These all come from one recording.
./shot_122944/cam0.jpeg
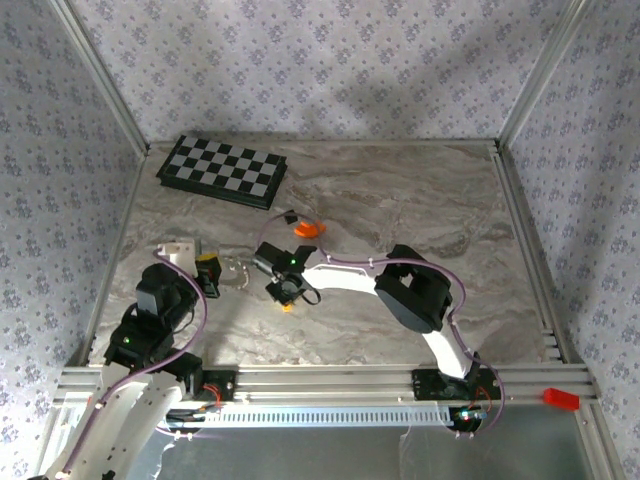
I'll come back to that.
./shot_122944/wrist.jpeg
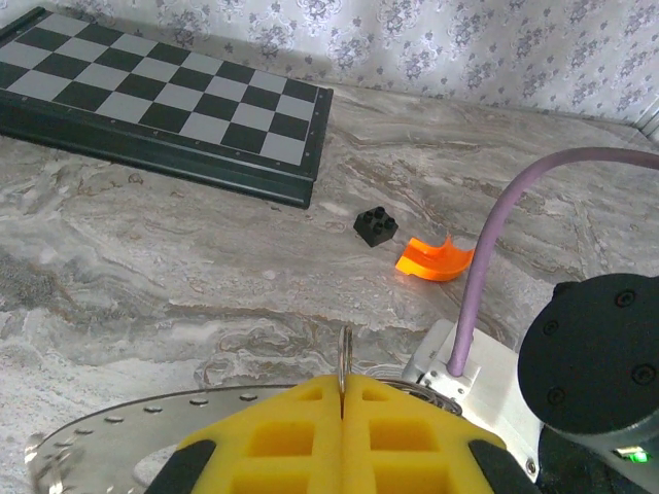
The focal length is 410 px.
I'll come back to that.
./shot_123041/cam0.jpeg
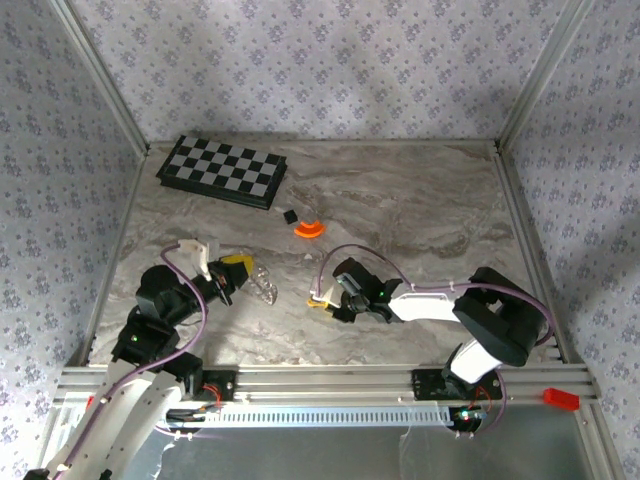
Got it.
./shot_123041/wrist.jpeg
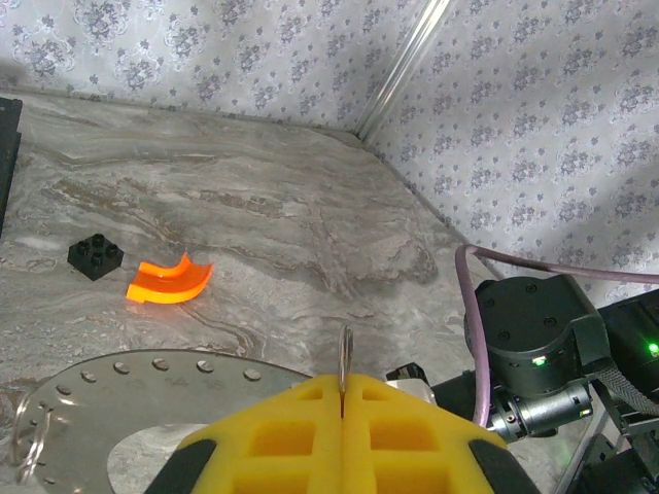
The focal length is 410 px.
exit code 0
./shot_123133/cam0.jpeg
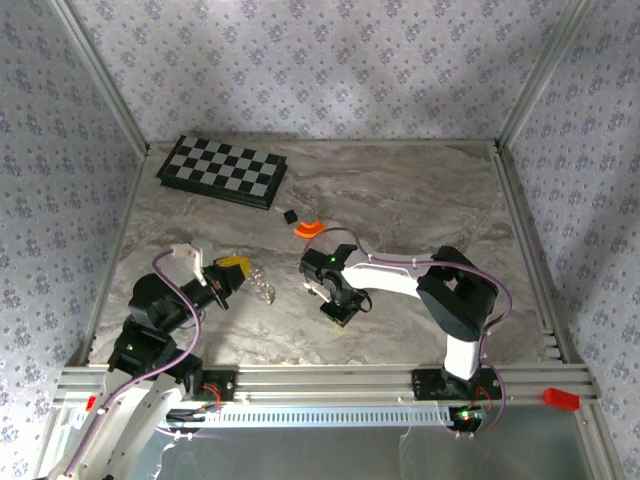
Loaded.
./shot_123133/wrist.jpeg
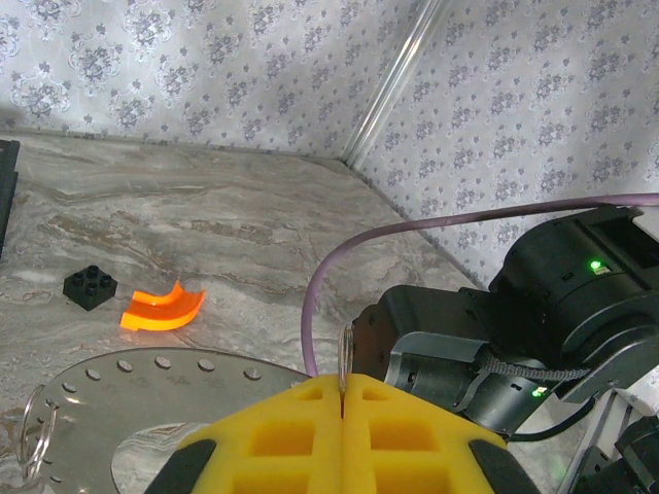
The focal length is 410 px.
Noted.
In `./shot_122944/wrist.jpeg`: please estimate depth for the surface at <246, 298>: roughly 33.9 centimetres
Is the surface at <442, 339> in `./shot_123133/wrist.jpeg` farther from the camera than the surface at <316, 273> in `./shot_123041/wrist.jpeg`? nope
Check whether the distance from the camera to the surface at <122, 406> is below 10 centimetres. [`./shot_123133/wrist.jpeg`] nope
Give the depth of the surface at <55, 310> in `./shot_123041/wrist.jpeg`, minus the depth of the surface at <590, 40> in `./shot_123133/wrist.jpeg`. -36.7 centimetres
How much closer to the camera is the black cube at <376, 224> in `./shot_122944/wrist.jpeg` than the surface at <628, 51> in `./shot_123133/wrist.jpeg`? 25.7 centimetres
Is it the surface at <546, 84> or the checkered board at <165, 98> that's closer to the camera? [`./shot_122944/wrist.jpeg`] the checkered board at <165, 98>
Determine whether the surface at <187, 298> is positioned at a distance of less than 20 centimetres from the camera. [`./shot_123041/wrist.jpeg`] nope
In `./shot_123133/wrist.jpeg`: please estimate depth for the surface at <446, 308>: roughly 22.3 centimetres
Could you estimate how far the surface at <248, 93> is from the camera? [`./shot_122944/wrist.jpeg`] roughly 45.9 centimetres
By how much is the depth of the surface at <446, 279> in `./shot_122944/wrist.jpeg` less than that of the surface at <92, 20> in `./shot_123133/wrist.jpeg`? 11.4 centimetres
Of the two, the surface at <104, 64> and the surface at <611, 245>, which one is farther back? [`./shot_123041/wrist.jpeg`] the surface at <611, 245>
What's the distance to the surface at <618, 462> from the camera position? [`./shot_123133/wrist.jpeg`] roughly 44.7 centimetres
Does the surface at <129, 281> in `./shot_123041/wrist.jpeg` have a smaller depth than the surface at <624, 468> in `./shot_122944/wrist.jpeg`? nope
